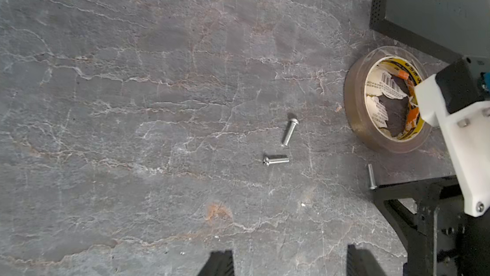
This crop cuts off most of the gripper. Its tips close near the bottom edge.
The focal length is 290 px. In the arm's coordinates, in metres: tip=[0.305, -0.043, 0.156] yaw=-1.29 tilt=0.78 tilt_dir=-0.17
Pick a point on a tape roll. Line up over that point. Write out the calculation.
Tape roll: pixel (391, 59)
Spot straight below the gripper: (211, 214)
Offset right in the image ≈ 0.168 m
Offset up in the image ≈ 0.133 m
Image right, in the arm's axes = (cos(yaw), sin(yaw)) = (cos(-1.29), sin(-1.29)) = (0.277, -0.961)
Image up, in the arm's axes = (-sin(yaw), cos(yaw)) = (0.961, 0.277)
Move = offset right * image right + offset up * image up = 0.168 * (0.277, -0.961) + 0.133 * (0.961, 0.277) = (0.174, -0.125) m
Goal = tip + move = (0.305, -0.043) + (0.174, -0.125) = (0.479, -0.168) m
Distance to move = sqrt(0.174^2 + (-0.125)^2) = 0.214 m
Lined up already (within 0.02 m)? 0.214 >= 0.02, so no
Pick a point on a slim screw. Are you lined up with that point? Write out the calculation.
Slim screw: pixel (292, 123)
Spot straight below the gripper: (211, 214)
Offset right in the image ≈ 0.067 m
Offset up in the image ≈ 0.069 m
Image right, in the arm's axes = (cos(yaw), sin(yaw)) = (cos(-1.29), sin(-1.29)) = (0.277, -0.961)
Image up, in the arm's axes = (-sin(yaw), cos(yaw)) = (0.961, 0.277)
Move = offset right * image right + offset up * image up = 0.067 * (0.277, -0.961) + 0.069 * (0.961, 0.277) = (0.085, -0.045) m
Goal = tip + move = (0.305, -0.043) + (0.085, -0.045) = (0.390, -0.088) m
Distance to move = sqrt(0.085^2 + (-0.045)^2) = 0.096 m
Lined up (within 0.02 m)? 0.096 >= 0.02, so no
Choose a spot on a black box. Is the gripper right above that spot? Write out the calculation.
Black box: pixel (432, 7)
Spot straight below the gripper: (211, 214)
Offset right in the image ≈ 0.225 m
Offset up in the image ≈ 0.194 m
Image right, in the arm's axes = (cos(yaw), sin(yaw)) = (cos(-1.29), sin(-1.29)) = (0.277, -0.961)
Image up, in the arm's axes = (-sin(yaw), cos(yaw)) = (0.961, 0.277)
Move = offset right * image right + offset up * image up = 0.225 * (0.277, -0.961) + 0.194 * (0.961, 0.277) = (0.249, -0.162) m
Goal = tip + move = (0.305, -0.043) + (0.249, -0.162) = (0.554, -0.205) m
Distance to move = sqrt(0.249^2 + (-0.162)^2) = 0.297 m
Lined up (within 0.02 m)? 0.297 >= 0.02, so no
